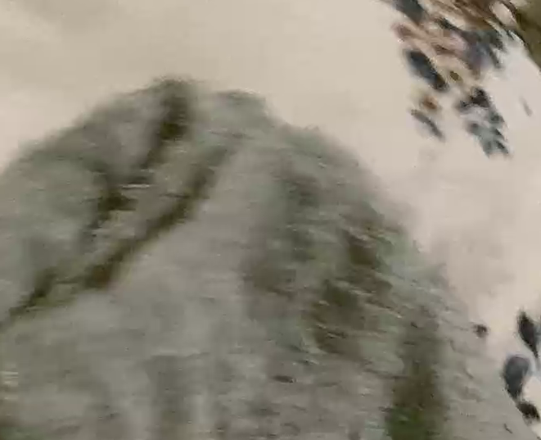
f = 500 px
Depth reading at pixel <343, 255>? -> I'd say 17.3 cm.
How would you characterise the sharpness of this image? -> The image is noticeably blurred, with little fine detail visible.
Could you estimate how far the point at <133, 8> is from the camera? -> It's roughly 23.3 cm from the lens.
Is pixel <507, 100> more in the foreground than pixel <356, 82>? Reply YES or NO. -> NO
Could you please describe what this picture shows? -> The picture shows a rumpled, greyish, fabric-like item with darker folds against a pale surface that bears dark, leaf-like markings on the right.
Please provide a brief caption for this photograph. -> Grey fabric on a pale patterned surface
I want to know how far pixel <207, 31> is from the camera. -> The depth is 23.9 cm.
